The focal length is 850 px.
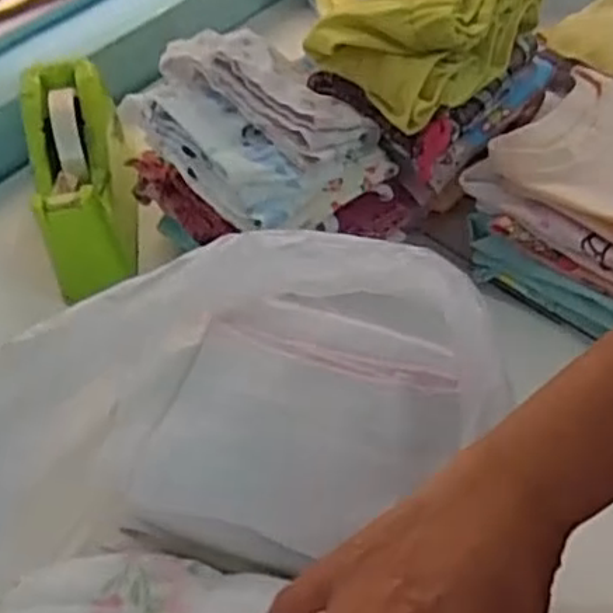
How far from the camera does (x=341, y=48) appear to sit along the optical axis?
623 mm

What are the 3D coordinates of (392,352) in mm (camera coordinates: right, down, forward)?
(44, 24, 437)

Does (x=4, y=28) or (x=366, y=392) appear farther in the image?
(x=4, y=28)

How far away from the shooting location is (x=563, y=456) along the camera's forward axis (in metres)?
0.319

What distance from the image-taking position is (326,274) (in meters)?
0.402

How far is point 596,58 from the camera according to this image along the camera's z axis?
704 mm

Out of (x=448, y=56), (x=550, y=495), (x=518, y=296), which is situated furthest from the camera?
(x=518, y=296)

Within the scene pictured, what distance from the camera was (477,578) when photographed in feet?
1.018

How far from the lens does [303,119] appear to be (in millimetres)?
627

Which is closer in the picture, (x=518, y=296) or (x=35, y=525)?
(x=35, y=525)

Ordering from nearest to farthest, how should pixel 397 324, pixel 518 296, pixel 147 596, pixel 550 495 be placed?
pixel 550 495 → pixel 147 596 → pixel 397 324 → pixel 518 296

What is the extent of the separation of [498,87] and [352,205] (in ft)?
0.498

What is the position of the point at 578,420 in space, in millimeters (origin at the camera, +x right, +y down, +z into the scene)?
(105, 44, 323)

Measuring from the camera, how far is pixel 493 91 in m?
0.666

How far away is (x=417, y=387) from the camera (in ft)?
1.380

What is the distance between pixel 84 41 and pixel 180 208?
0.314 meters

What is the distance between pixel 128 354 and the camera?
41.4cm

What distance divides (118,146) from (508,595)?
59.7cm

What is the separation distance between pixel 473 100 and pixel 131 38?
0.417m

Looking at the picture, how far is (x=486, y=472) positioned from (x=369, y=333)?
0.441 feet

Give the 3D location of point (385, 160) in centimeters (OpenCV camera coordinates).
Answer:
(6.3, -11.6, 67.3)

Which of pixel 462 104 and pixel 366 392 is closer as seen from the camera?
pixel 366 392

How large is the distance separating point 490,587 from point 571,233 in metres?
0.369
